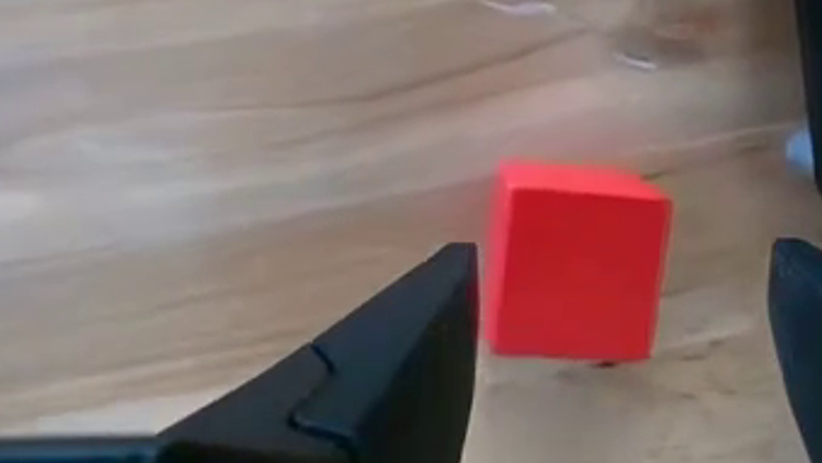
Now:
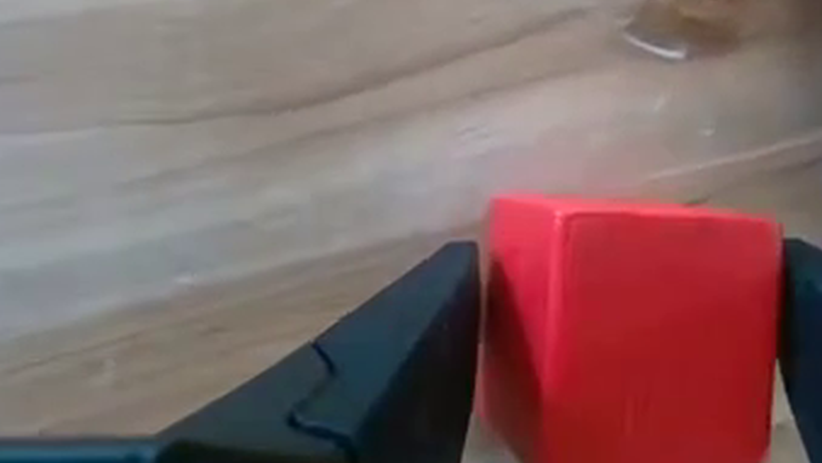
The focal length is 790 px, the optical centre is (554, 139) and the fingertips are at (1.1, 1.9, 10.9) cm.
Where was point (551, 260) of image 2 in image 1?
[506, 220]
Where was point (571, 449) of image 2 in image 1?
[516, 334]
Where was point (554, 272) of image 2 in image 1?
[506, 229]
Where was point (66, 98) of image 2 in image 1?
[235, 89]
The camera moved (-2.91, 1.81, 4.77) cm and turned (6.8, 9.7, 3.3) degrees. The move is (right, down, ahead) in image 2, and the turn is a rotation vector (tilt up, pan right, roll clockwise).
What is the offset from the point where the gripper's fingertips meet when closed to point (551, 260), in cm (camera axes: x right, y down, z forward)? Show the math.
Same point in image 1: (506, 220)
Lens distortion: small
Corrected for the turn = (506, 220) rotated by (-6.8, -9.7, -3.3) degrees = (374, 327)
Disparity in x = 374 - 551 = -177 px
Pixels from centre = 374 - 554 = -180 px
Depth = (focal length * move right - pixels from centre * move ahead) / disparity = (790 * (-2.91) - (-180) * 4.77) / (-177) = (-2298.9 - (-858.6)) / (-177) = -1440.3 / (-177) = 8.1 cm
Right of the camera = (x - centre x) * depth / focal length = (551 - 554) * 8.1 / 790 = 0.0 cm
Down from the camera = (y - centre y) * depth / focal length = (260 - 139) * 8.1 / 790 = 1.2 cm
From the fingertips = (right, down, depth) - fingertips = (0.0, 1.2, 8.1) - (1.1, 1.9, 10.9) = (-1.1, -0.7, -2.8) cm
Would closing now pinch that exact spot? maybe
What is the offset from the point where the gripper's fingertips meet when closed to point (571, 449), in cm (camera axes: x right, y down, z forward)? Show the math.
Same point in image 1: (516, 334)
Lens distortion: small
Corrected for the turn = (516, 334) rotated by (-6.8, -9.7, -3.3) degrees = (390, 449)
Disparity in x = 390 - 571 = -181 px
Pixels from centre = 390 - 554 = -164 px
Depth = (focal length * move right - pixels from centre * move ahead) / disparity = (790 * (-2.91) - (-164) * 4.77) / (-181) = (-2298.9 - (-782.28)) / (-181) = -1516.62 / (-181) = 8.4 cm
Right of the camera = (x - centre x) * depth / focal length = (571 - 554) * 8.4 / 790 = 0.2 cm
Down from the camera = (y - centre y) * depth / focal length = (449 - 139) * 8.4 / 790 = 3.3 cm
From the fingertips = (right, down, depth) - fingertips = (0.2, 3.3, 8.4) - (1.1, 1.9, 10.9) = (-0.9, 1.4, -2.5) cm
Would closing now pinch that exact spot? maybe
